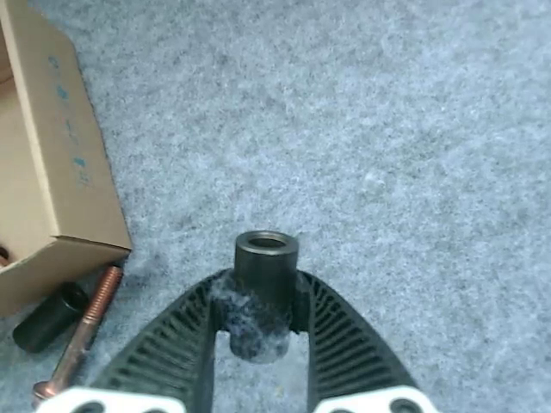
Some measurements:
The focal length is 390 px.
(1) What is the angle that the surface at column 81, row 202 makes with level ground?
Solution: 90°
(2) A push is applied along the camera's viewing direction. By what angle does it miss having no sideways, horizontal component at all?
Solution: 21°
